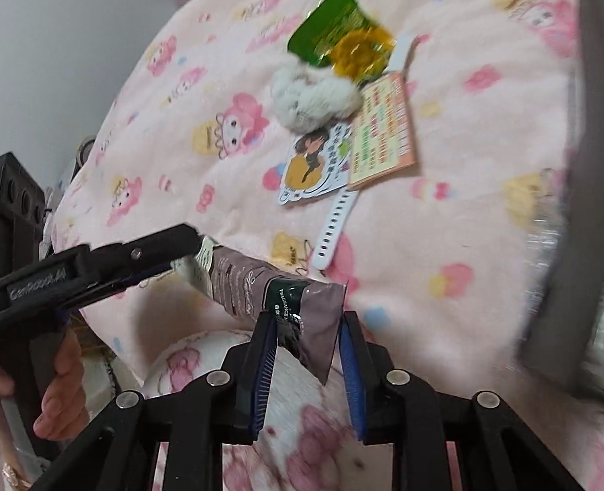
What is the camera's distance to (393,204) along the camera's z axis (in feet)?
0.635

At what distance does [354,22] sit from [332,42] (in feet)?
0.115

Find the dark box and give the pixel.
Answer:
(592, 150)

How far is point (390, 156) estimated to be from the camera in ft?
0.663

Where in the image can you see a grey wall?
[39, 27]

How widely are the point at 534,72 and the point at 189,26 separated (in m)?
0.567

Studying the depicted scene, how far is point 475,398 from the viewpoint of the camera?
63 mm

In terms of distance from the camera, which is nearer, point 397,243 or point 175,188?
point 397,243

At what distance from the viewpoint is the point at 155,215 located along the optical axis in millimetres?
351

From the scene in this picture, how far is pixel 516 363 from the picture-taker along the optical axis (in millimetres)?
128

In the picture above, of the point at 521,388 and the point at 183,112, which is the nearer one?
the point at 521,388

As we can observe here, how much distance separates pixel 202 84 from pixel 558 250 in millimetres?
425

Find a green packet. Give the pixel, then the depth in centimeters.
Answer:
(335, 27), 26.6 centimeters

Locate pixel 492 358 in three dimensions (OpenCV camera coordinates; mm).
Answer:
(105, 63, 136)

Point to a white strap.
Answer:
(335, 224)

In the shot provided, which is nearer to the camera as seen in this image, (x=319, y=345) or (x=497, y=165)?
(x=319, y=345)

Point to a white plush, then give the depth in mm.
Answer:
(311, 96), 244 mm

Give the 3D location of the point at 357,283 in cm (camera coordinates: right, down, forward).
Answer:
(3.6, 2.5, 19.6)

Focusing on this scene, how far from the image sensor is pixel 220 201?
0.299m

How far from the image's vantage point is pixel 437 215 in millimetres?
172

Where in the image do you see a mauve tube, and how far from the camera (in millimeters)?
[261,288], 127 millimeters

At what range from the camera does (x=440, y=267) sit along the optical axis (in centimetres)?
16.4

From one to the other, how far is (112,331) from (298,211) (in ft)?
0.784
